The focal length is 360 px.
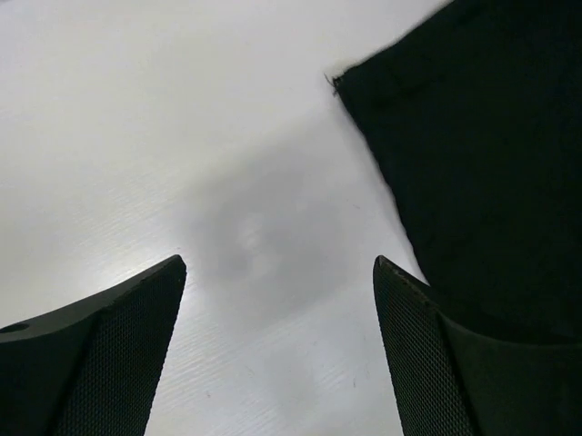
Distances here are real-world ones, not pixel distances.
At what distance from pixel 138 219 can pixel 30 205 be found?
0.267ft

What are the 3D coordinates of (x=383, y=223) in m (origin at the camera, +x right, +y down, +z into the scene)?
(0.085, 0.002, 0.331)

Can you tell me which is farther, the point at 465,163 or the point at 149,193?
the point at 465,163

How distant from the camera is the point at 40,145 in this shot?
27.9 centimetres

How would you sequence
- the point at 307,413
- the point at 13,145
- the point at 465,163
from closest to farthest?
the point at 13,145, the point at 307,413, the point at 465,163

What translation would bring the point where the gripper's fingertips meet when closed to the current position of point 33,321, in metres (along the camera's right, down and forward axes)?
(-0.052, 0.006, -0.070)

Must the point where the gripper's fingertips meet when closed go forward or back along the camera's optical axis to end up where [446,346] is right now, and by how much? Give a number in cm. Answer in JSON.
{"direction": "back", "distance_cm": 7.0}

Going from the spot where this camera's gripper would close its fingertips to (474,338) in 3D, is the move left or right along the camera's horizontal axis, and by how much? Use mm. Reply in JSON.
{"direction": "right", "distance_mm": 41}

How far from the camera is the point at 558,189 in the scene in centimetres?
36.2

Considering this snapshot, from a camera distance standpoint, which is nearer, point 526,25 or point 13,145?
point 13,145

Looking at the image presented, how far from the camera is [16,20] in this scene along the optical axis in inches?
10.86

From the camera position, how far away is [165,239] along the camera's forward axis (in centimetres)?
29.6

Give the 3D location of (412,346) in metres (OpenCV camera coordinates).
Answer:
(0.034, 0.036, 0.101)

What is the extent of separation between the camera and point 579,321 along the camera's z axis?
0.36 metres

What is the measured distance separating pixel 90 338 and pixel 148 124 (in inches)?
9.79

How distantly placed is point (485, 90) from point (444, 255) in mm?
166

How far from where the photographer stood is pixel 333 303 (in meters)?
0.32

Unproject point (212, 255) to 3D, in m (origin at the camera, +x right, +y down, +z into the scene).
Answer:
(-0.067, 0.029, 0.302)

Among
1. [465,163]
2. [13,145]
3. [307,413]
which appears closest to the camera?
[13,145]

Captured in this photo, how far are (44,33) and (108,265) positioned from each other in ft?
0.63

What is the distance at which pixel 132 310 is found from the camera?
0.10 meters

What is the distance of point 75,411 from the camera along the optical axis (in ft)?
0.25

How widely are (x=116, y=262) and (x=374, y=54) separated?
11.46 inches

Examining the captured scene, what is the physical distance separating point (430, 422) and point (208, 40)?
316 millimetres

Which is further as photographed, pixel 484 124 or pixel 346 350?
pixel 484 124

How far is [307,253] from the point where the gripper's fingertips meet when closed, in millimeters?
170

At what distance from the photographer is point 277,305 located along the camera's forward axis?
31.2 cm
